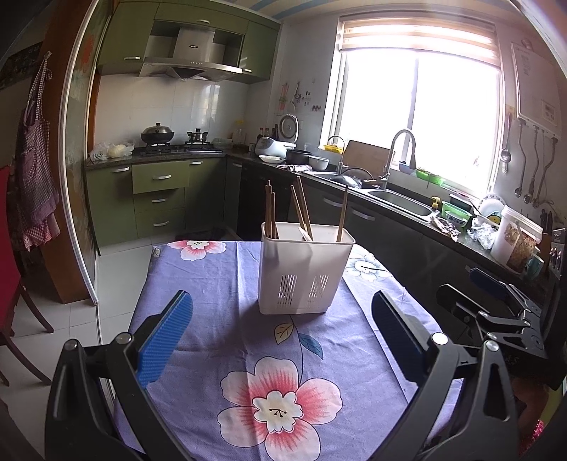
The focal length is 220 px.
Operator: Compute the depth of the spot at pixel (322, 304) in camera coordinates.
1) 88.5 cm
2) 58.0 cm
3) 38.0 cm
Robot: 3)
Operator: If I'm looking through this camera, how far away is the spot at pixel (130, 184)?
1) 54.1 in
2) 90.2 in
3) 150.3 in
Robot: 1)
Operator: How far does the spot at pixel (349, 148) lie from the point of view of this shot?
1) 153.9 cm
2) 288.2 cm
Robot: 1)
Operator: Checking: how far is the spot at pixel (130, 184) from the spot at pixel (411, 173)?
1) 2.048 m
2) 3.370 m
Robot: 1)
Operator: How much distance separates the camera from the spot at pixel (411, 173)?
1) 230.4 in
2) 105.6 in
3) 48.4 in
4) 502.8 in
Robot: 3)
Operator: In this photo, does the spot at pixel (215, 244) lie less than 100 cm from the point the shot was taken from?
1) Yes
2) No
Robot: 1)
